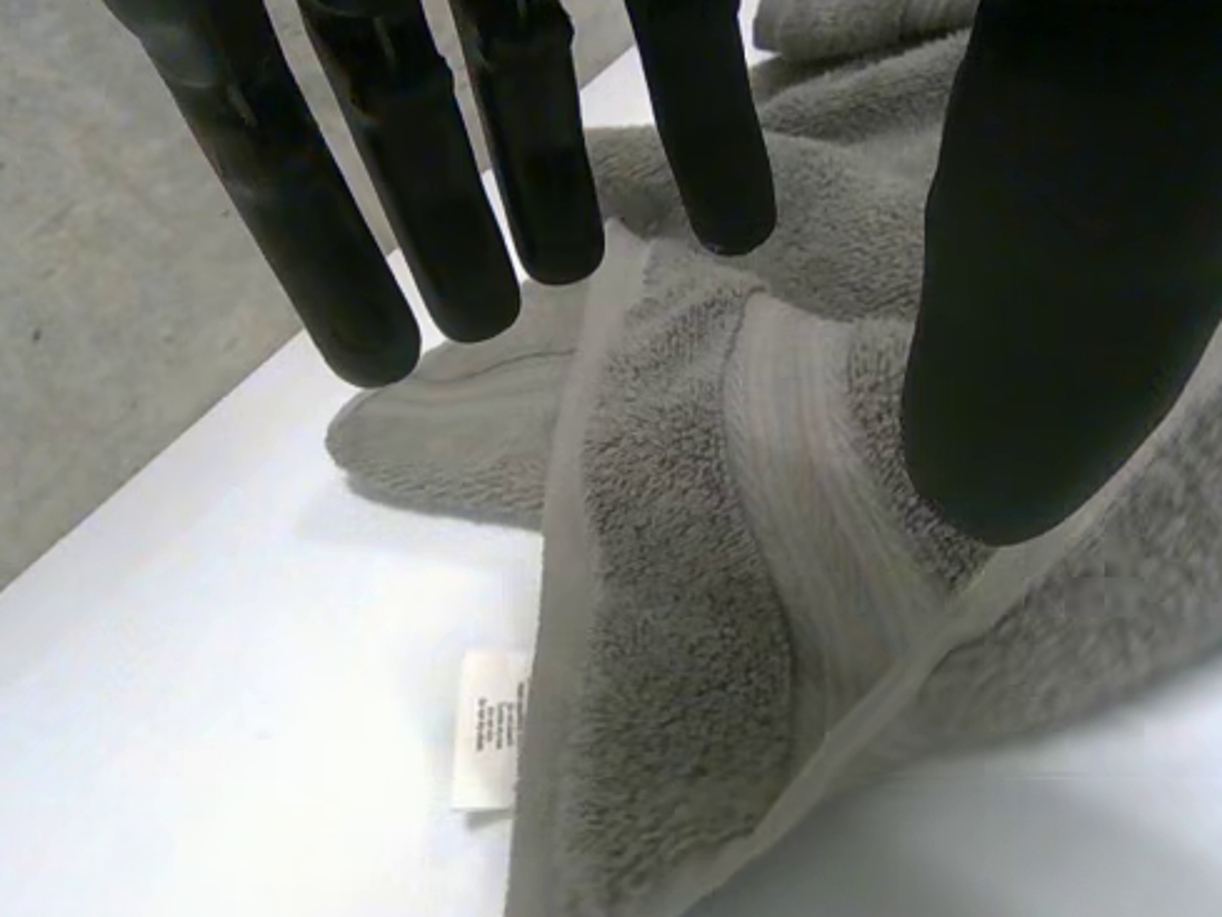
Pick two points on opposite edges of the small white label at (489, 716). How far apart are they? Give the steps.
Real size ~ 6.4 cm
Edges: (478, 812), (497, 651)
Apparent size = sqrt((497 - 478)**2 + (812 - 651)**2) = 162 px
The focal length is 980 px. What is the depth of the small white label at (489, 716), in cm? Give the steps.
Distance from the camera = focal length * real size / apparent size = 980 * 6.4 / 162 = 38.7 cm
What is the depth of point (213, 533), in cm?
53.2
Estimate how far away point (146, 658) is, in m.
0.479
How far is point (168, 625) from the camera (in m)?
0.491
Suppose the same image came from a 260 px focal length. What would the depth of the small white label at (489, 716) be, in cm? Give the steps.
Distance from the camera = focal length * real size / apparent size = 260 * 6.4 / 162 = 10.3 cm
